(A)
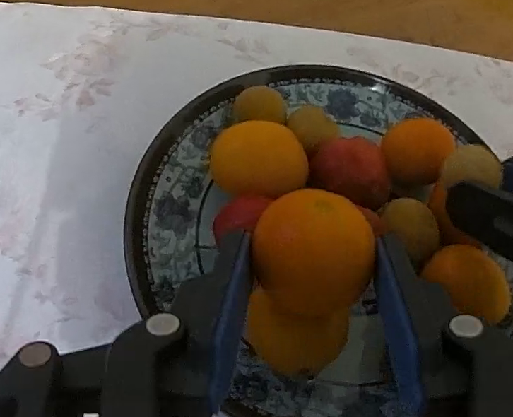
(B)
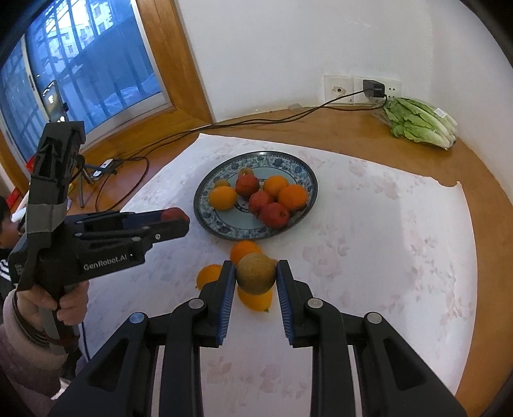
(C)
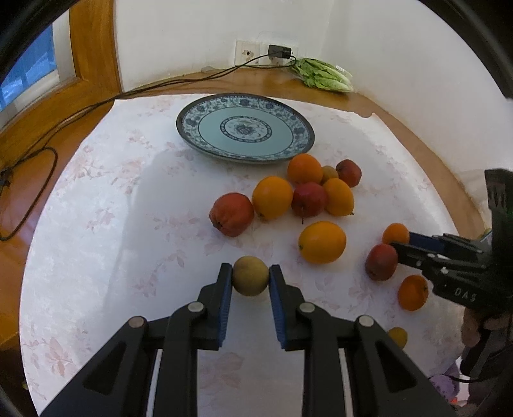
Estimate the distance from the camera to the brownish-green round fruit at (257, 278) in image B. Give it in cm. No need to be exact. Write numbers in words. eleven centimetres
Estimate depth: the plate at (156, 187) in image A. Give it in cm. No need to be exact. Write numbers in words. seventeen centimetres
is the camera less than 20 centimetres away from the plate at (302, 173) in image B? no
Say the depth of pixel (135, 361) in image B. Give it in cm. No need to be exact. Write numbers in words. four centimetres
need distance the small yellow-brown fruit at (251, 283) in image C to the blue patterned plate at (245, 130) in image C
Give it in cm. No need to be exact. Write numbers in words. twenty centimetres
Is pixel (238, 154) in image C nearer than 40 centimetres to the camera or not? yes
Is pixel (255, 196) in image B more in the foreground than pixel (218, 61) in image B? yes
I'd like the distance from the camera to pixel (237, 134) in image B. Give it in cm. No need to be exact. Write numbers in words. forty-five centimetres
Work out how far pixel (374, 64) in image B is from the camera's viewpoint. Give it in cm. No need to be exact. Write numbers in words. thirty-six centimetres
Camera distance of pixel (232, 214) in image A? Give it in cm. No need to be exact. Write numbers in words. fifteen centimetres
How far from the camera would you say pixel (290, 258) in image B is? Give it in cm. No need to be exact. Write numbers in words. twenty-two centimetres
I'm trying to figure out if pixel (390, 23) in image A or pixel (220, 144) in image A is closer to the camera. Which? pixel (220, 144) in image A
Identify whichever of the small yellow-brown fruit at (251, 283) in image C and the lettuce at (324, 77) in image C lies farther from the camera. the lettuce
